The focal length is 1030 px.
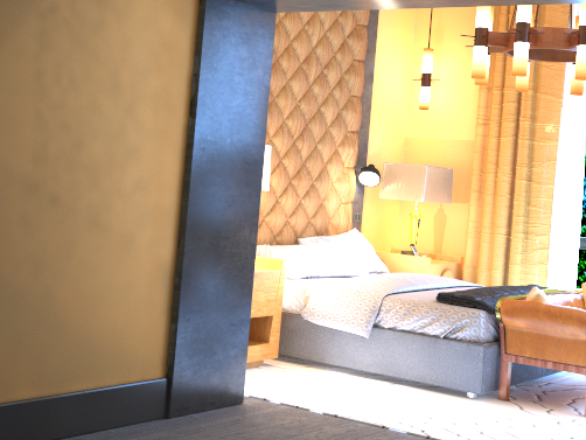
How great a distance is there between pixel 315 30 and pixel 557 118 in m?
2.11

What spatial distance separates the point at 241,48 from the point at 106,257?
1333 millimetres

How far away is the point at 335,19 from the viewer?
8081 millimetres

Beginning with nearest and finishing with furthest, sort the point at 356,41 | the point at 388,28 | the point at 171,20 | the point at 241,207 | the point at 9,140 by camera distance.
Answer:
the point at 9,140 → the point at 171,20 → the point at 241,207 → the point at 356,41 → the point at 388,28

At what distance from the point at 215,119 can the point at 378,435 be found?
176 cm

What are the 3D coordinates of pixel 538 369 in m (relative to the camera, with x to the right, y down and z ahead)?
(1.61, 0.98, 6.81)

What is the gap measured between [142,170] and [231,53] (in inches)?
32.6

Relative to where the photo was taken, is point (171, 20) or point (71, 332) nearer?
point (71, 332)

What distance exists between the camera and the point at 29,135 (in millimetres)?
4338

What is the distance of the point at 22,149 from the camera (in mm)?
4317

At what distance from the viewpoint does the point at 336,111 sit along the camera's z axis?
817 centimetres

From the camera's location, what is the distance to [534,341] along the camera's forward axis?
6106 millimetres

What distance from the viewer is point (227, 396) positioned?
18.1ft

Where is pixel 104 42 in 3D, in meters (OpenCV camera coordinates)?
(-0.84, -0.80, 4.62)

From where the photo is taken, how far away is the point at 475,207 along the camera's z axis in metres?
8.65

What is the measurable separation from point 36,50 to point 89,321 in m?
1.23

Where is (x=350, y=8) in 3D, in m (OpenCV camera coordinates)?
(0.29, -1.08, 5.21)

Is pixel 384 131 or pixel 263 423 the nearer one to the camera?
pixel 263 423

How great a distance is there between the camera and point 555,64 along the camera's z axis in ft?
27.2

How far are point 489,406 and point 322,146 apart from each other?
279 centimetres

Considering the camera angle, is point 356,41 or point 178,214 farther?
point 356,41

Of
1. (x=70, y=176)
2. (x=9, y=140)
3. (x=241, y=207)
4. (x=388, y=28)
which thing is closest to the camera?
(x=9, y=140)

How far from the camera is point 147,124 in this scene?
4892 mm
